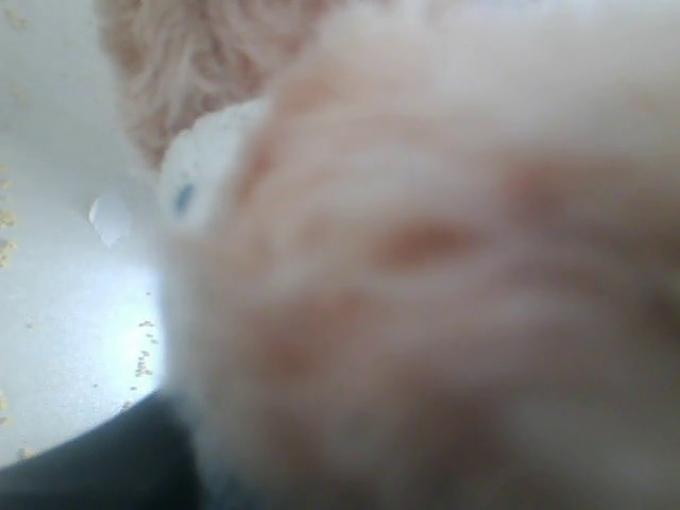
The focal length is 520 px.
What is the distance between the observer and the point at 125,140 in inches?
8.97

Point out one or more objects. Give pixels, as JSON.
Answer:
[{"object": "teddy bear", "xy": [446, 267]}]

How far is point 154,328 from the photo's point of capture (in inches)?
9.72

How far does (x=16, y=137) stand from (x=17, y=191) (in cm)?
1.8

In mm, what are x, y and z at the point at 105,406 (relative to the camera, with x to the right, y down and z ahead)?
(-96, 72, 218)

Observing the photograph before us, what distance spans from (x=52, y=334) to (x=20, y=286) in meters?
0.02

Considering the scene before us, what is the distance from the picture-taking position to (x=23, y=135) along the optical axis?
181mm

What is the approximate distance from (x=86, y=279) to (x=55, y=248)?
2.0cm

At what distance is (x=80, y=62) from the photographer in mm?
204

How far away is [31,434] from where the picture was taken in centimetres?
18.5

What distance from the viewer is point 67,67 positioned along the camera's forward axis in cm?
19.8

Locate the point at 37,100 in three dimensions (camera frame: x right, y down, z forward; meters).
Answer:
(-0.105, -0.046, 0.186)

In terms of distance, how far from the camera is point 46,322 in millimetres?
190

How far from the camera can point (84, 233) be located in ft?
0.68

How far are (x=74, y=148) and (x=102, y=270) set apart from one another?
50mm

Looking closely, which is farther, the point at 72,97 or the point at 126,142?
the point at 126,142
